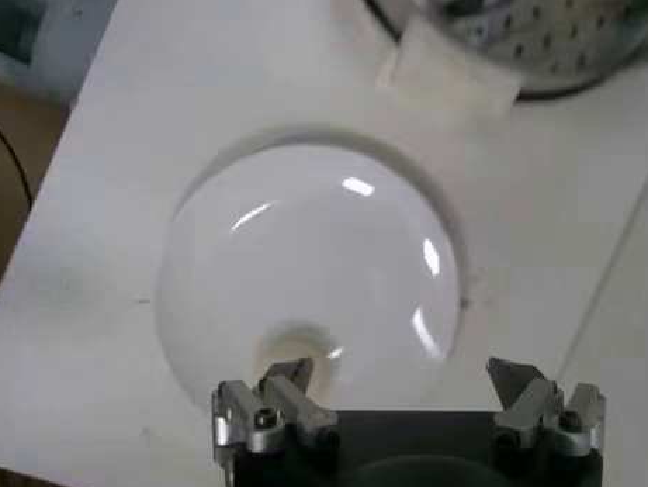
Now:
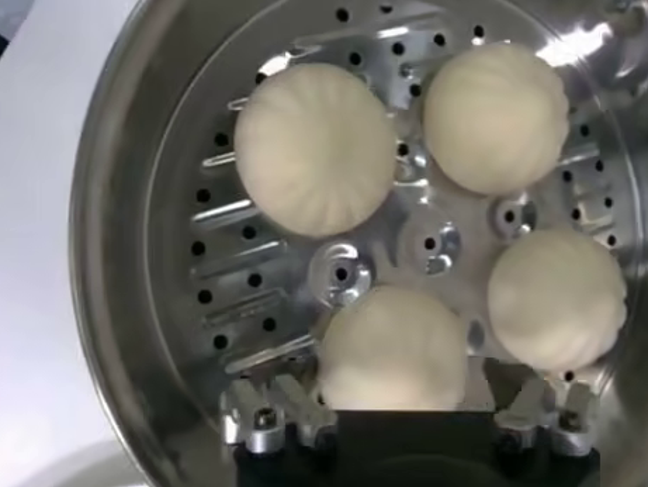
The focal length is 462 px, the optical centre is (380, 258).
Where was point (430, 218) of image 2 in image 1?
out of view
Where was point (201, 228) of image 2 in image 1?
out of view
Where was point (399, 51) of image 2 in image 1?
out of view
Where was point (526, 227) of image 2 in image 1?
out of view
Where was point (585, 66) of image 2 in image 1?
out of view
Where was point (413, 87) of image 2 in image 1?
out of view
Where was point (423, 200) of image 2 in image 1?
out of view
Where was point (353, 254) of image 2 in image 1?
out of view
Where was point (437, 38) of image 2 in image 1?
out of view
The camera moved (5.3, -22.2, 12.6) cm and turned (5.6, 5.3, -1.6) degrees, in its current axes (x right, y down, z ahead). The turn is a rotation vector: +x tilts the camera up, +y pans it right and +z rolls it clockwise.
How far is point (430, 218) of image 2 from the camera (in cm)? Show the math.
In image 1: out of view, so can't triangulate
Estimated depth ≈ 24.8 cm
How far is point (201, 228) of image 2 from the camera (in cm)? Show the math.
In image 1: out of view, so can't triangulate
Estimated depth ≈ 22.0 cm
